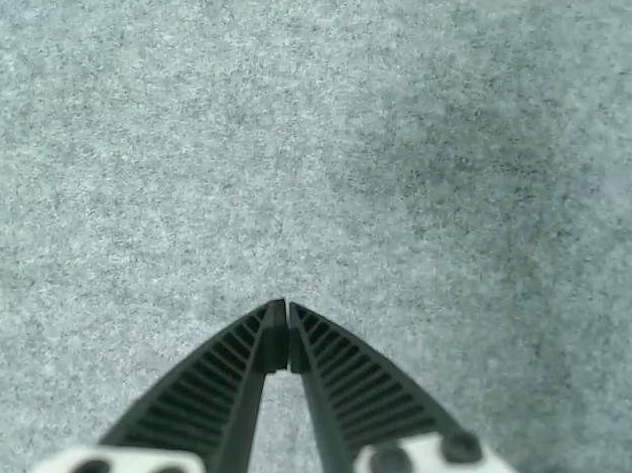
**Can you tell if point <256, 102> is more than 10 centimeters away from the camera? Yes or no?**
Yes.

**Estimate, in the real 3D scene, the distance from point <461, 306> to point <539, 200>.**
6.7 centimeters.

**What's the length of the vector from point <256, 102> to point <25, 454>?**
23.0 centimeters.

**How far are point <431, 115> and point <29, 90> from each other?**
21.4 centimeters.

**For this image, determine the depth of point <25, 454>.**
24.9 centimeters.

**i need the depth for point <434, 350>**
23.8 centimeters.

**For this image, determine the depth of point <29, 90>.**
24.3 centimeters.

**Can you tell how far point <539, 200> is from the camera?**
23.4 centimeters.

